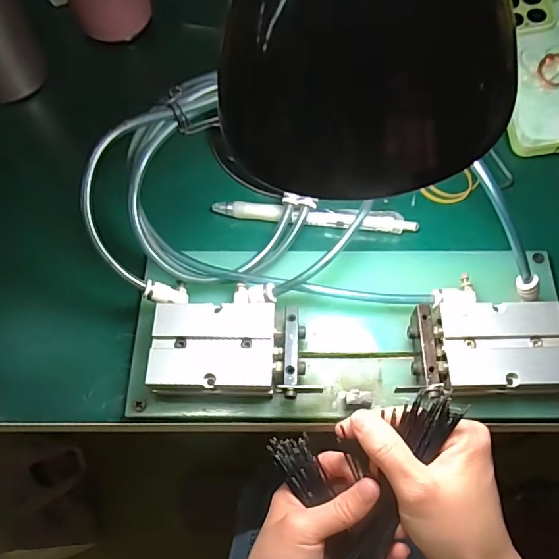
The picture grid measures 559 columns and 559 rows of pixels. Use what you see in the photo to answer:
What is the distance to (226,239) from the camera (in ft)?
1.156

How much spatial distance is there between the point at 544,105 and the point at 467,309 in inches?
7.98

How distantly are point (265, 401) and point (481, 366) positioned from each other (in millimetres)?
131

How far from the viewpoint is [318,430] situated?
274 mm

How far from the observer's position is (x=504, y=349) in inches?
10.46

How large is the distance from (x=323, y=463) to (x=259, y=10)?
0.742 feet

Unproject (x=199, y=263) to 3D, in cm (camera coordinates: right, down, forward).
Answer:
(-5.1, -0.6, 31.0)

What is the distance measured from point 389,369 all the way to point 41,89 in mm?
389

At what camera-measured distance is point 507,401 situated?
0.267 metres

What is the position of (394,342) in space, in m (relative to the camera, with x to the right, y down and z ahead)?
(0.076, 0.044, 0.294)

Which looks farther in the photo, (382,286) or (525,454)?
(525,454)

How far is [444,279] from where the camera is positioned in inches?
12.17

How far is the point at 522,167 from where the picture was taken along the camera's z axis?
375 millimetres

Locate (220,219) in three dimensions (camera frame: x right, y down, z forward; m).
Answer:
(-0.042, -0.039, 0.361)

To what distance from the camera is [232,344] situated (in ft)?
0.906

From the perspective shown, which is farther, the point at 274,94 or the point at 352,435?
the point at 352,435

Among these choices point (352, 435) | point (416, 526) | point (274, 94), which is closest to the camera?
point (274, 94)

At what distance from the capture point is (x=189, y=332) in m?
0.282

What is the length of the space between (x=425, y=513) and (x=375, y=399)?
79mm

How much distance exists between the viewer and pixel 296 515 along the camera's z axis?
23.6 centimetres

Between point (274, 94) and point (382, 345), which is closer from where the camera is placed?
point (274, 94)

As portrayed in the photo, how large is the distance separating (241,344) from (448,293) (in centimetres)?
13.4

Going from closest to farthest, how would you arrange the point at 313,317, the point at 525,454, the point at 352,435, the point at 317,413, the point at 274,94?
the point at 274,94
the point at 352,435
the point at 317,413
the point at 313,317
the point at 525,454
